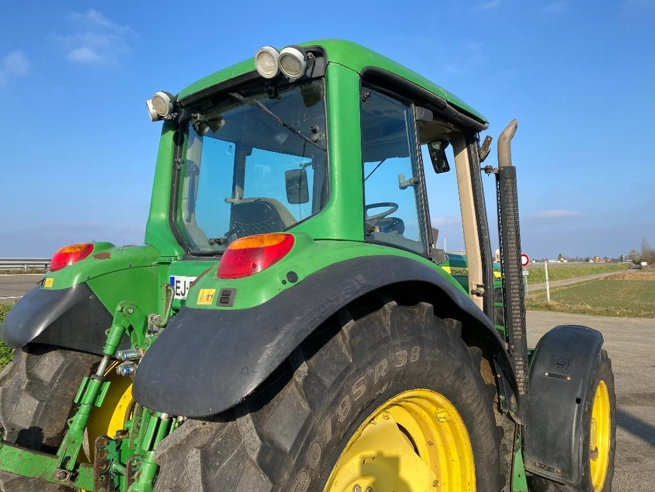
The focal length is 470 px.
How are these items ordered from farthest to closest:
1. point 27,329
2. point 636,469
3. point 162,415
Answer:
1. point 636,469
2. point 27,329
3. point 162,415

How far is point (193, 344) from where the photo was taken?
147 centimetres

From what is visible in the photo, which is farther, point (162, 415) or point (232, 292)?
point (162, 415)

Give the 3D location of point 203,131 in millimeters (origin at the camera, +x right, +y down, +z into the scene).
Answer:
(-704, -650, 2691)

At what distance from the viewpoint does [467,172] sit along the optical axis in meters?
3.13

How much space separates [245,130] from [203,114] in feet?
1.00

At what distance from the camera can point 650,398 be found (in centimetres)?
593

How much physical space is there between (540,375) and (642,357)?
24.5 ft

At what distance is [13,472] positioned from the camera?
2.06 meters

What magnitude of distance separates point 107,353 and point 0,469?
63cm

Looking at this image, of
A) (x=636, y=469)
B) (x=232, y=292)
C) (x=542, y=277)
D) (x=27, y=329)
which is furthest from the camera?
(x=542, y=277)

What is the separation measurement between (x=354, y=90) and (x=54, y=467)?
216cm

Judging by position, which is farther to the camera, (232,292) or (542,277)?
(542,277)

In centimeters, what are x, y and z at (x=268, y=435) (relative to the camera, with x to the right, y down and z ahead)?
(-17, 56, 141)

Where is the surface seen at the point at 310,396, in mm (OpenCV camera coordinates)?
(-53, 470, 1483)

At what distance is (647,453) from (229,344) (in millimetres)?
4351

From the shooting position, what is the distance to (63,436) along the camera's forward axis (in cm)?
254

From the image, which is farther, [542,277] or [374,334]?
[542,277]

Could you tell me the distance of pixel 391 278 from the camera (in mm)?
1729

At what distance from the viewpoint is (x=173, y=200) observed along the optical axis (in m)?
2.78

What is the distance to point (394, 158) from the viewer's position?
2.53 metres

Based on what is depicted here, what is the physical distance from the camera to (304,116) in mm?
2156

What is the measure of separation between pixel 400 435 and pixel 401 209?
112 cm
